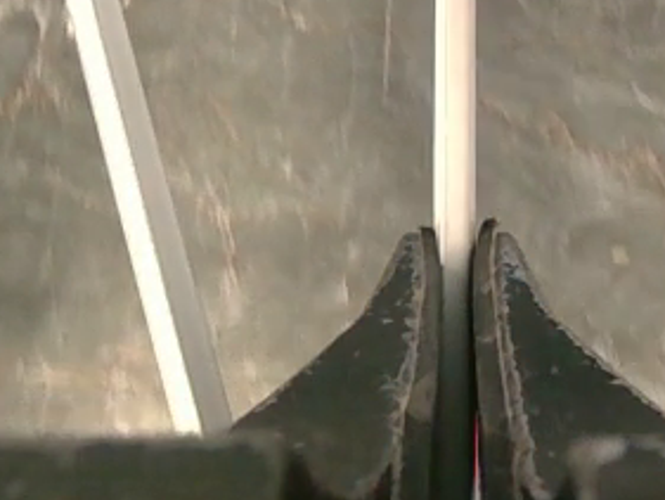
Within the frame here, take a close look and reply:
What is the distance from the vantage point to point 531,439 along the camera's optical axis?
7.8 centimetres

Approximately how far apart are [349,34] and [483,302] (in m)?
0.148

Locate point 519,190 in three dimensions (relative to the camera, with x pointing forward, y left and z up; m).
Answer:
(0.240, -0.045, 0.014)

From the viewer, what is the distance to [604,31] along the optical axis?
0.779ft

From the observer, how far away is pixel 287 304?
0.819 ft

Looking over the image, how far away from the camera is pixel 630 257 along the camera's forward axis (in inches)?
9.21

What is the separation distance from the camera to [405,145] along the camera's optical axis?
246mm

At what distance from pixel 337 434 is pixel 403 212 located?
0.167 m

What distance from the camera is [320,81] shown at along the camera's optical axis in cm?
25.1

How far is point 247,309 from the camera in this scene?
0.825 feet

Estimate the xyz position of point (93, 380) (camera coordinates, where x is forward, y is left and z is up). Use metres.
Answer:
(0.258, 0.055, -0.030)

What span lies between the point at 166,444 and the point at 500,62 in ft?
0.709

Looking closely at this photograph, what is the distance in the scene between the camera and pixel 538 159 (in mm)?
239

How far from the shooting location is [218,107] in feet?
0.838

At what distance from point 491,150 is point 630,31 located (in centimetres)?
4.4

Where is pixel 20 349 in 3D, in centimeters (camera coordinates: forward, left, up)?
(26.2, 7.4, -2.3)
